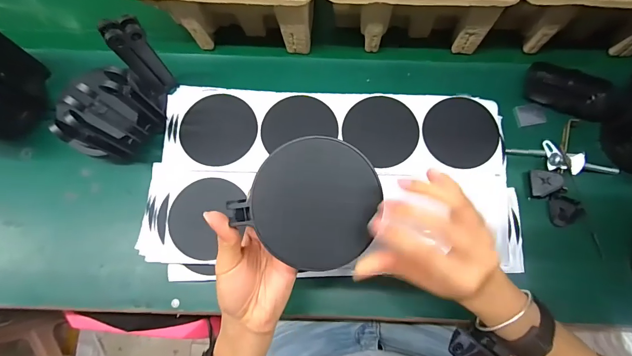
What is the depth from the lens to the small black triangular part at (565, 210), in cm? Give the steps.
Edges: (547, 211), (585, 211)
True size across the view ≈ 4.6 cm
Size in the image = 585 - 547 = 38 px
Focal length ≈ 340 px
Depth = focal length * true size / size in the image = 340 * 4.6 / 38 = 41.2 cm
